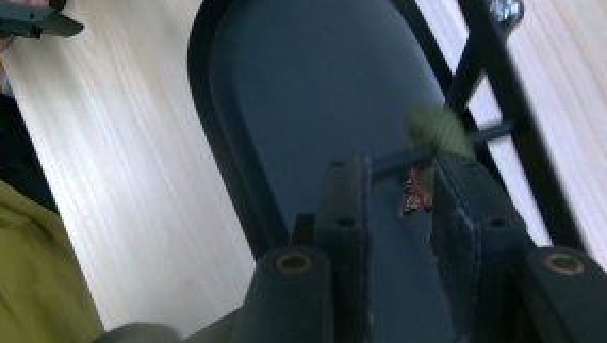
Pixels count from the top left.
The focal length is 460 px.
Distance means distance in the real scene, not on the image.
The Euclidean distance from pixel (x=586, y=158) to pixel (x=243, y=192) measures 22.5 cm.
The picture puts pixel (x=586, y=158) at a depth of 27.2 cm.
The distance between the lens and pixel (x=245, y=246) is 32.0 cm.
